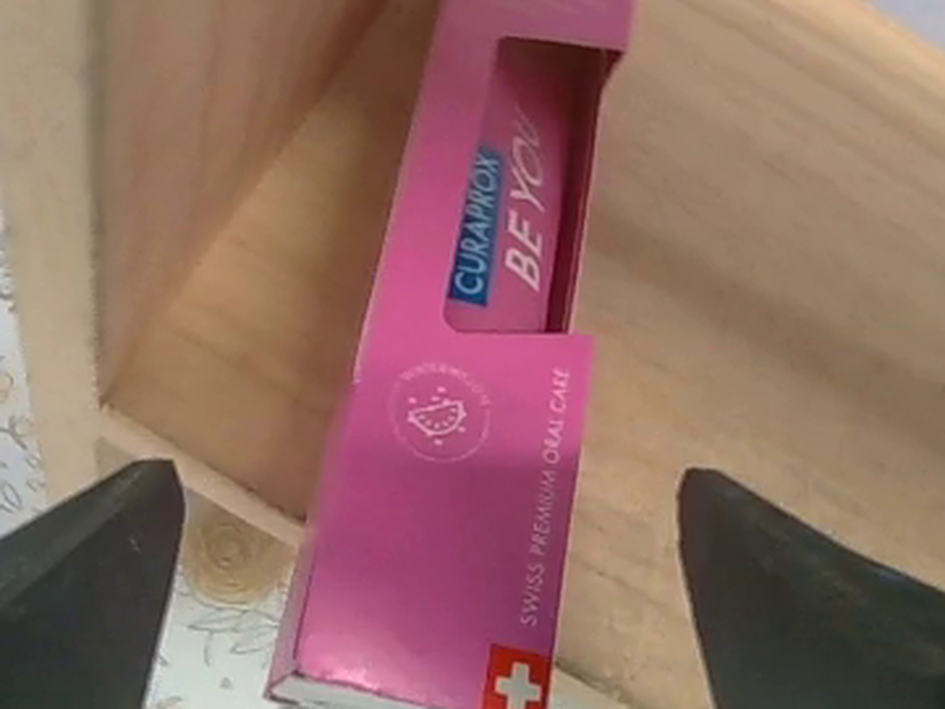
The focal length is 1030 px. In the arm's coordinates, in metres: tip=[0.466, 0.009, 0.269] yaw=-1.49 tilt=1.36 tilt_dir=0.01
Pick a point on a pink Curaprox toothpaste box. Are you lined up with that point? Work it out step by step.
Pink Curaprox toothpaste box: pixel (422, 605)
Spot straight below the gripper: (425, 489)
Offset right in the image ≈ -0.001 m
Offset up in the image ≈ -0.018 m
Image right, in the arm's axes = (cos(yaw), sin(yaw)) = (cos(-1.49), sin(-1.49)) = (0.081, -0.997)
Image up, in the arm's axes = (-sin(yaw), cos(yaw)) = (0.997, 0.081)
Move = offset right × image right + offset up × image up = -0.001 × (0.081, -0.997) + (-0.018) × (0.997, 0.081) = (-0.018, 0.000) m
New position = tip + move = (0.466, 0.009) + (-0.018, 0.000) = (0.448, 0.009) m
Distance to move = √((-0.018)² + 0.000²) = 0.018 m
Lined up (within 0.02 m)? 0.018 < 0.02, so yes
